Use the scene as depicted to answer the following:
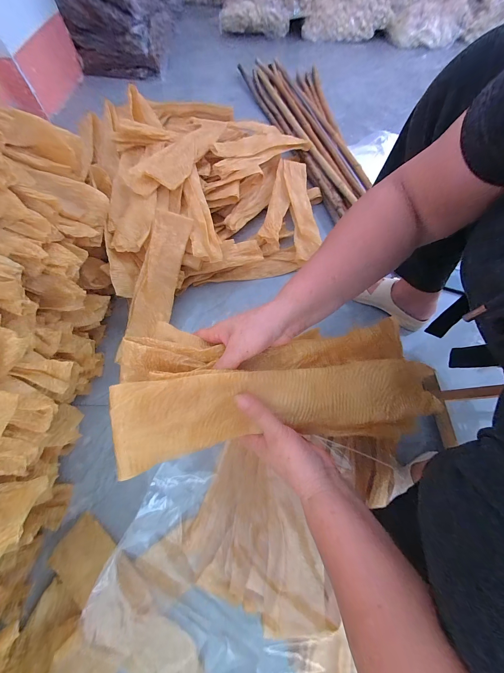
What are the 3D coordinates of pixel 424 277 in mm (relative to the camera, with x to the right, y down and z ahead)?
(369, -126, 534)

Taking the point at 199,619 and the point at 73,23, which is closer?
the point at 199,619

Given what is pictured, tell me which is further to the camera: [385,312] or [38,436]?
[385,312]

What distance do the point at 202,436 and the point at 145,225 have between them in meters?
0.541

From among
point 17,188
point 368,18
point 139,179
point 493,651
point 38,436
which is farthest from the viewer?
point 368,18

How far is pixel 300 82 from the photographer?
1.134 metres

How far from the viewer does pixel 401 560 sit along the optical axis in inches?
8.04

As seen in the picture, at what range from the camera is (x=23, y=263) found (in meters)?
0.368

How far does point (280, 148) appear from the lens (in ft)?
2.597

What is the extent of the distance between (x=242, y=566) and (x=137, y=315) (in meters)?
0.490

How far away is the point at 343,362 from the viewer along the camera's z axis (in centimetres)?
34.1

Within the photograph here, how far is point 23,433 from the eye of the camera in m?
0.337

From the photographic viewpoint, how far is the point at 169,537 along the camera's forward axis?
0.443m

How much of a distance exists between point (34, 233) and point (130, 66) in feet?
4.181

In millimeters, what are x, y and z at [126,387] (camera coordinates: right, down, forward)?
(-108, 44, 217)

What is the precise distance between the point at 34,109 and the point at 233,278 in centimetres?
107.8

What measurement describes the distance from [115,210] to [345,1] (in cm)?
177.8

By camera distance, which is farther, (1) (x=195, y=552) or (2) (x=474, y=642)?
(1) (x=195, y=552)

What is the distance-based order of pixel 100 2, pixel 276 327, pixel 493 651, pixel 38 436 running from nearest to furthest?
pixel 493 651 → pixel 276 327 → pixel 38 436 → pixel 100 2

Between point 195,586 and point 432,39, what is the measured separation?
251.0 cm

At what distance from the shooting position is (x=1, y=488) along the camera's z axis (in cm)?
30.7

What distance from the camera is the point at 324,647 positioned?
1.023 feet

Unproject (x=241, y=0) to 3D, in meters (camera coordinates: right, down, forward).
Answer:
(-0.052, -1.656, 1.234)
